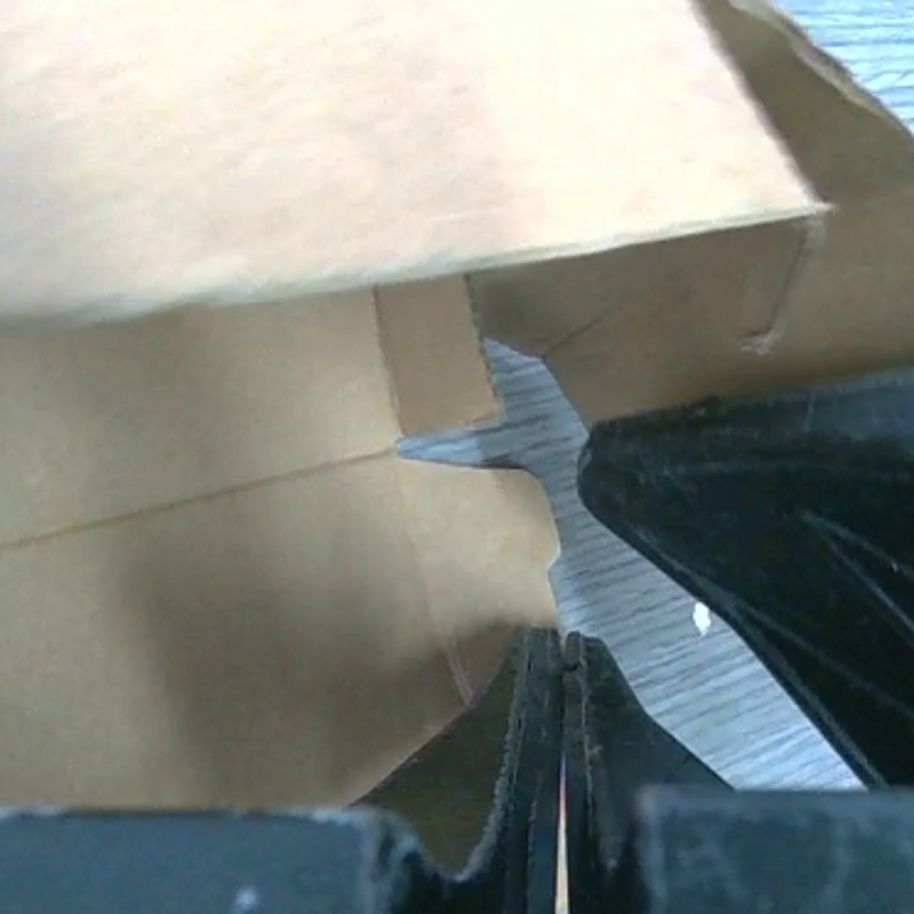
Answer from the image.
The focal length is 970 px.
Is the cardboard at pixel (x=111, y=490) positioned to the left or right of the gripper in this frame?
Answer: left
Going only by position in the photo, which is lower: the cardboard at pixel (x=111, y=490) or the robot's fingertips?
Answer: the robot's fingertips
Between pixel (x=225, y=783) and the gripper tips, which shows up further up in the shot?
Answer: the gripper tips
